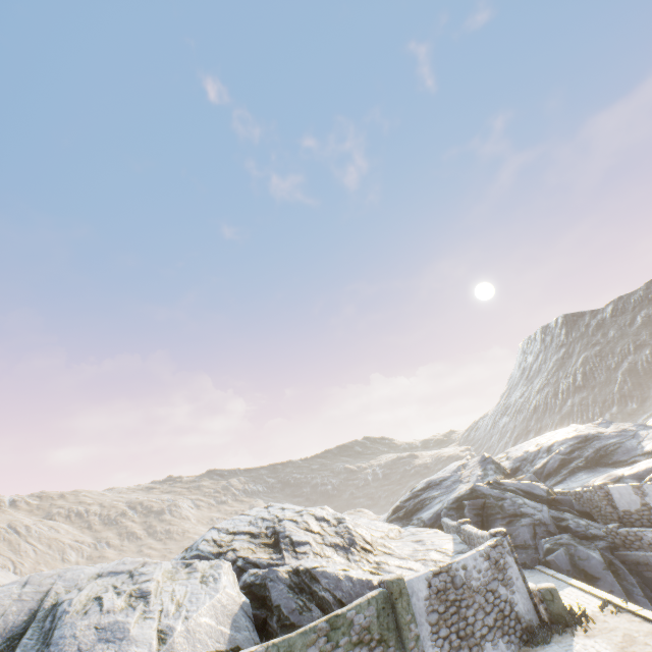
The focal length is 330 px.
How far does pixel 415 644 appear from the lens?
31.9ft

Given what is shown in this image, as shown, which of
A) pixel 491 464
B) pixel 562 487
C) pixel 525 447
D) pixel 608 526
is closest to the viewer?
pixel 608 526

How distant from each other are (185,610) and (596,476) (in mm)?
29086

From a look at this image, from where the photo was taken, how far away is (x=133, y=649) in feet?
27.5

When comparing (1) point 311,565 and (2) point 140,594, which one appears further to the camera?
(1) point 311,565

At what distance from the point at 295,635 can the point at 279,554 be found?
8.19 metres

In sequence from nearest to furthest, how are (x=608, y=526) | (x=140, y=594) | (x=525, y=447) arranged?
(x=140, y=594) → (x=608, y=526) → (x=525, y=447)

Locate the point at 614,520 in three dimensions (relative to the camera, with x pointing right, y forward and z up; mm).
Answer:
(16750, 18906, -11255)

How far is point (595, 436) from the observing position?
30.4m

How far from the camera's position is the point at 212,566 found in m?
12.8

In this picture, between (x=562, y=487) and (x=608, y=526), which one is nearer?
(x=608, y=526)

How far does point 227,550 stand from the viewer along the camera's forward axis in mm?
16109

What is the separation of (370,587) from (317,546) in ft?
19.4

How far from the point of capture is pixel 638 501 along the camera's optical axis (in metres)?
18.0

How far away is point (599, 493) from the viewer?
19594 millimetres

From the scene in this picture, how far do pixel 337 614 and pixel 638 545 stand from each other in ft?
60.1

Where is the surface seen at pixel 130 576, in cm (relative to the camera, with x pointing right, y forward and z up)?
(-721, 1205, -925)

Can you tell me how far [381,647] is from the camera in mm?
9406

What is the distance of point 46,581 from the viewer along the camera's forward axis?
12.0m

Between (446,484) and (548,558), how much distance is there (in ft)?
39.3

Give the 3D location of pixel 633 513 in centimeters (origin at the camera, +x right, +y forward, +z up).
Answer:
(1714, 1819, -1049)

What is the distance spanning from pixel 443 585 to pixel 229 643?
716cm

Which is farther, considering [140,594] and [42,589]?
[42,589]
